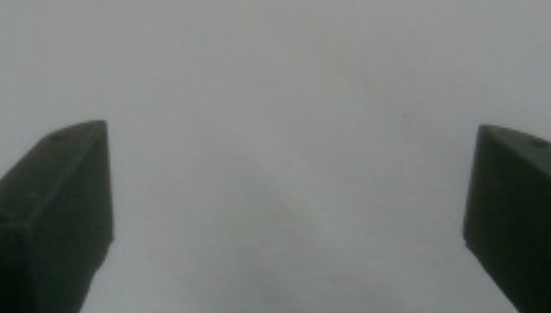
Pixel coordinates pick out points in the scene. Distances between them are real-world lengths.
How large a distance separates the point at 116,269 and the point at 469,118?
5.20 inches

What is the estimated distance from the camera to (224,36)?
212 mm

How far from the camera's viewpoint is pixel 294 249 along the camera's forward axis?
0.574 feet

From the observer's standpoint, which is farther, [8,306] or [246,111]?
[246,111]

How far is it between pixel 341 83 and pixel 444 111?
3.8 centimetres

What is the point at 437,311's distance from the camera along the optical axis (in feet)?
0.551

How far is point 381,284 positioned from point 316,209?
0.100 ft

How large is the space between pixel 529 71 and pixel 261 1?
10.7cm

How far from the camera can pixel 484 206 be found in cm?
10.1

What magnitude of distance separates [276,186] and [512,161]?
3.96 inches

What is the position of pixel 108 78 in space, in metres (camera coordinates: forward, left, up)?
(0.201, 0.063, 0.029)

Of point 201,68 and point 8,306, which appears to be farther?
point 201,68

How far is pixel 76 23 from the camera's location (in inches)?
8.37

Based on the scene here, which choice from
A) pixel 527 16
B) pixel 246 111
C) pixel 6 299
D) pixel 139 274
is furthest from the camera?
pixel 527 16

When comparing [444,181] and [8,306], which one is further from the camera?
[444,181]

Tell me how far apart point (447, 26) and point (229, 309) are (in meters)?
0.139

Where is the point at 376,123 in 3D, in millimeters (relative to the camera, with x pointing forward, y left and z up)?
(197, -36, 12)

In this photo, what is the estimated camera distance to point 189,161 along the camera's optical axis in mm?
187

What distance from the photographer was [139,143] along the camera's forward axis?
0.189 metres

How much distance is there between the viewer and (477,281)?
0.567ft

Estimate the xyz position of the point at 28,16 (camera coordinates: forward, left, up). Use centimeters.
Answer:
(21.3, 10.1, 5.7)

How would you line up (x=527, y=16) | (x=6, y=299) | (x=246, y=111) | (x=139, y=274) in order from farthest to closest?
(x=527, y=16), (x=246, y=111), (x=139, y=274), (x=6, y=299)

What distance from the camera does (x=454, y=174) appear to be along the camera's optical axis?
18.9cm
